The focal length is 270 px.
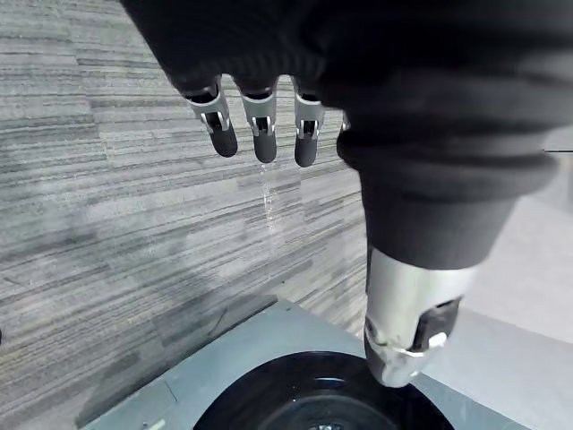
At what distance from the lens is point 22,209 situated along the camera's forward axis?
0.44 m

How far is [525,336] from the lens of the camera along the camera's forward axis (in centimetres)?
126.0

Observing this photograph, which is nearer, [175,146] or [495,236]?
[495,236]

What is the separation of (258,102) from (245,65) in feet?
0.20

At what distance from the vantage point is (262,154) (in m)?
0.18

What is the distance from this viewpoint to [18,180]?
430mm

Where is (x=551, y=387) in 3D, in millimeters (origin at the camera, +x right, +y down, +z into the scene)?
(994, 632, 1027)

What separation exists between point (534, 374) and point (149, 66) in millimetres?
1657

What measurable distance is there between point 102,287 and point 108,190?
7.40 inches

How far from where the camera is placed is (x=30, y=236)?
44.8cm

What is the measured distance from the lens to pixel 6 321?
1.439 feet

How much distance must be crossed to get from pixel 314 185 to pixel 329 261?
28.3 centimetres

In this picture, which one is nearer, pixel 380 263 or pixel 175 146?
pixel 380 263

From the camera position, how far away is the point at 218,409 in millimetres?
520

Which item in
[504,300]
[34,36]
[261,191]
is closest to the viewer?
[34,36]

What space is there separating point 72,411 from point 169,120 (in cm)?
60.2

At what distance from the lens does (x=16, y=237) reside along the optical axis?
0.44 m

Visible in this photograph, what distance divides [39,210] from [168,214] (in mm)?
207

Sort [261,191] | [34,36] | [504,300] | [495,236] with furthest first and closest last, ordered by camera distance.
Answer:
[504,300] > [261,191] > [34,36] > [495,236]

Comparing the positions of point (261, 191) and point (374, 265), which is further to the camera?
point (261, 191)

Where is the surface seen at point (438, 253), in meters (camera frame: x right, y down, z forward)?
(0.027, 0.006, 0.051)

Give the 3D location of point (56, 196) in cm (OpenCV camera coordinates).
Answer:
(-40.8, -4.7, 46.5)

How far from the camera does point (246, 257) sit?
748mm
